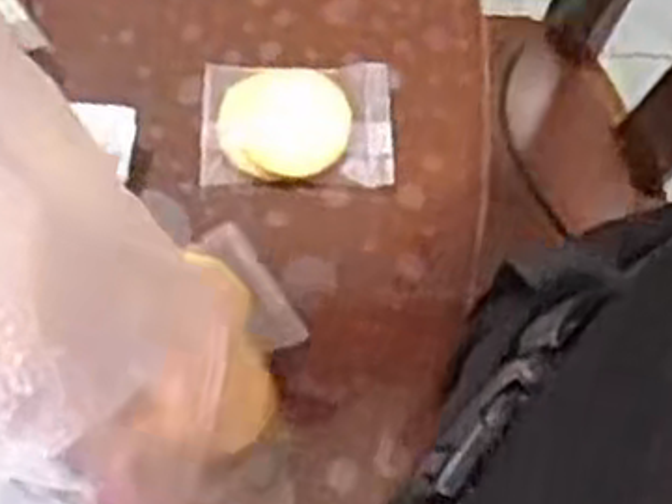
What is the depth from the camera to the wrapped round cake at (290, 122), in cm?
70.4
